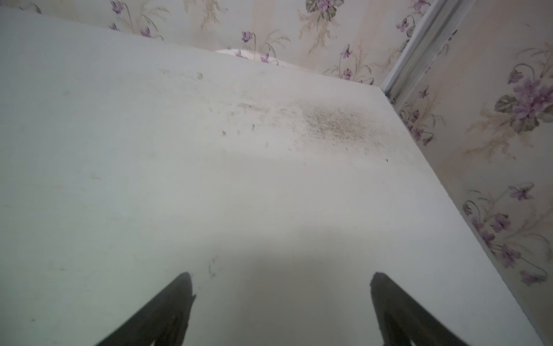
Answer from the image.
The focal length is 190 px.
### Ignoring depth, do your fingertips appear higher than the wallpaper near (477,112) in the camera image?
no

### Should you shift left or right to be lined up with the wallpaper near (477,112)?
right

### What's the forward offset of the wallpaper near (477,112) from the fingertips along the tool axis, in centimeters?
24.7cm

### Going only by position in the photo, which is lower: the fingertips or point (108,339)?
point (108,339)

